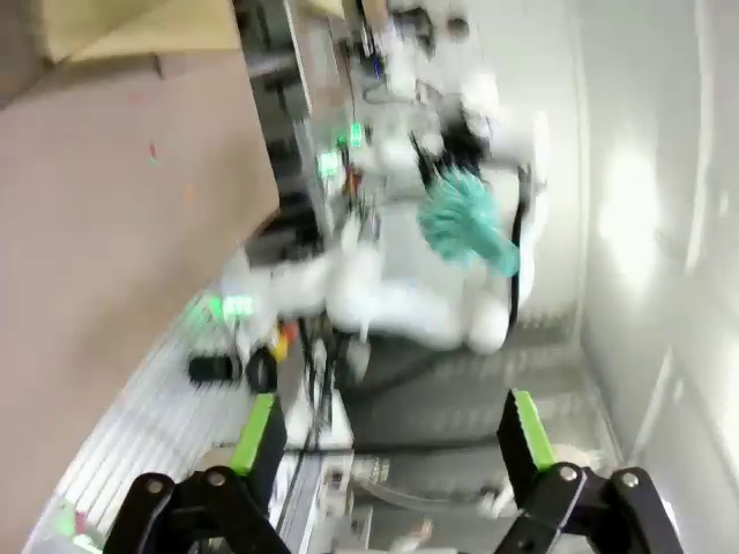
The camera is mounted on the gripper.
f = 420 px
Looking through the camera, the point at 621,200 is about 2.79 meters away.
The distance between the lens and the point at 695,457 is 1.74 meters.
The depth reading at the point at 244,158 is 0.94 meters.
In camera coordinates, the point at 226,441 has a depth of 0.98 meters.
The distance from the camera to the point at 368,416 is 3.65 meters.
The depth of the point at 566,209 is 3.73 meters.
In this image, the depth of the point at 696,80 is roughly 1.47 meters.
